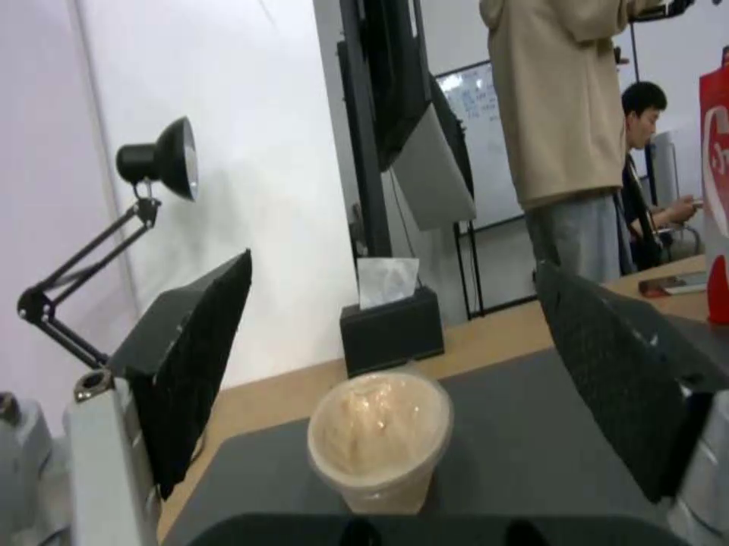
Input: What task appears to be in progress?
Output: Possibly grasping the pale container
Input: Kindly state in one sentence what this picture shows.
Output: The picture shows a gripper's open jaws on either side of a pale container on a tabletop, in an indoor room with people in the background.
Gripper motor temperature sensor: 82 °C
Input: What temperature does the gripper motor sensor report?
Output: 82 °C
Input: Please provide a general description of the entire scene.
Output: A pale bowl or cup stands on a dark mat between the two black jaws of a gripper, with a dark tissue box behind it. A black adjustable desk lamp is visible on the left, and a red object with white markings is at the right edge. In the background, one person is standing in a beige top while another, dark-haired person sits near a whiteboard.
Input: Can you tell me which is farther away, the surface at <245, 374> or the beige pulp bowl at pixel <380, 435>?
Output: surface at <245, 374>
